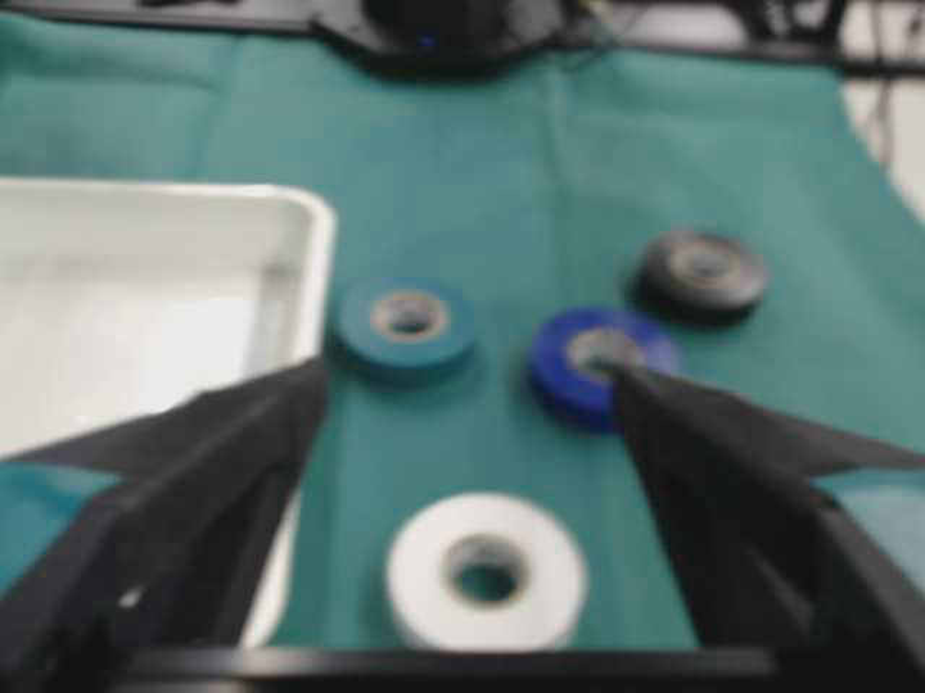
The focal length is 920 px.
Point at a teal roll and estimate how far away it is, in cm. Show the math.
Pixel: (406, 331)
Endpoints: (337, 331), (474, 331)
Size in the image = 474 − 337 = 137 px
Physical size ≈ 7.1 cm
Distance = focal length × physical size ÷ size in the image = 920 × 7.1 ÷ 137 = 47.7 cm
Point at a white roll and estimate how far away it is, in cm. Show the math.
Pixel: (489, 530)
Endpoints: (386, 572), (586, 572)
Size in the image = 586 − 386 = 200 px
Physical size ≈ 8.0 cm
Distance = focal length × physical size ÷ size in the image = 920 × 8.0 ÷ 200 = 36.8 cm
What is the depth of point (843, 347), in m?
0.515
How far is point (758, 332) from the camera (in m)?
0.520
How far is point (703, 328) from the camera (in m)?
0.519
